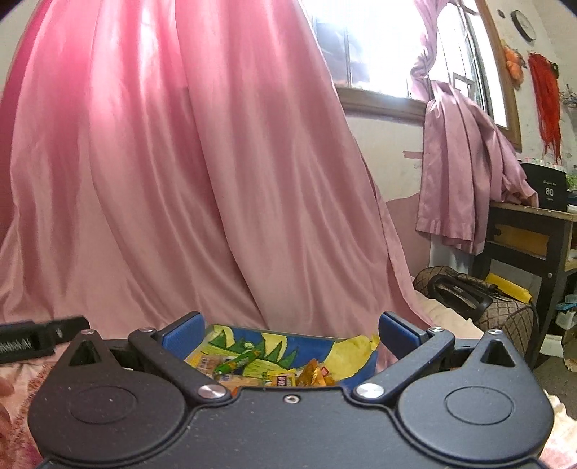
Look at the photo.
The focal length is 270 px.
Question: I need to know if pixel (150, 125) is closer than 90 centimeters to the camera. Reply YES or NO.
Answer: YES

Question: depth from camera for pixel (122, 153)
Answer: 46.6 centimeters

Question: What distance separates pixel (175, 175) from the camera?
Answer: 53.0 centimeters

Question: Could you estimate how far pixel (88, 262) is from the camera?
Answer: 53.6 centimeters

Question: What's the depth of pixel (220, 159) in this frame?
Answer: 48.6 centimeters

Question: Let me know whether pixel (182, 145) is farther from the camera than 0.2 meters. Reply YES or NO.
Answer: YES

